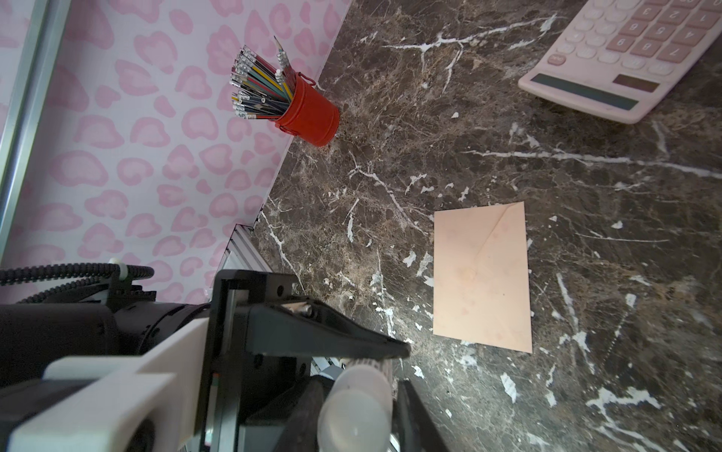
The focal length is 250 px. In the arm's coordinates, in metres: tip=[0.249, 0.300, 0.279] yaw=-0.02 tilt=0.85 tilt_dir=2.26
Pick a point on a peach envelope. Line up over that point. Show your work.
Peach envelope: pixel (482, 274)
Where the gripper would land: (356, 371)
Offset right in the picture: about -0.003 m
Offset up in the picture: about 0.024 m
Picture right, in the arm's axes = (cos(yaw), sin(yaw)) = (cos(-0.02), sin(-0.02)) = (1.000, -0.020)
Picture up, in the arm's axes = (-sin(yaw), cos(yaw)) = (0.020, 1.000)
Move = offset right * picture right + offset up * picture up = -0.003 * (1.000, -0.020) + 0.024 * (0.020, 1.000) = (-0.003, 0.024) m
Target = tip + move = (0.249, 0.300) + (-0.003, 0.024) = (0.246, 0.324) m
Distance to move = sqrt((-0.003)^2 + 0.024^2) = 0.024 m
Already lined up (within 0.02 m)? 0.024 >= 0.02, so no
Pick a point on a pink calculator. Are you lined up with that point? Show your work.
Pink calculator: pixel (625, 55)
Where the gripper would land: (356, 371)
Offset right in the picture: about 0.144 m
Offset up in the picture: about 0.232 m
Picture right, in the arm's axes = (cos(yaw), sin(yaw)) = (cos(-0.02), sin(-0.02)) = (1.000, -0.020)
Picture up, in the arm's axes = (-sin(yaw), cos(yaw)) = (0.020, 1.000)
Move = offset right * picture right + offset up * picture up = 0.144 * (1.000, -0.020) + 0.232 * (0.020, 1.000) = (0.149, 0.229) m
Target = tip + move = (0.249, 0.300) + (0.149, 0.229) = (0.398, 0.529) m
Distance to move = sqrt(0.149^2 + 0.229^2) = 0.273 m
Lined up (within 0.02 m)? 0.273 >= 0.02, so no
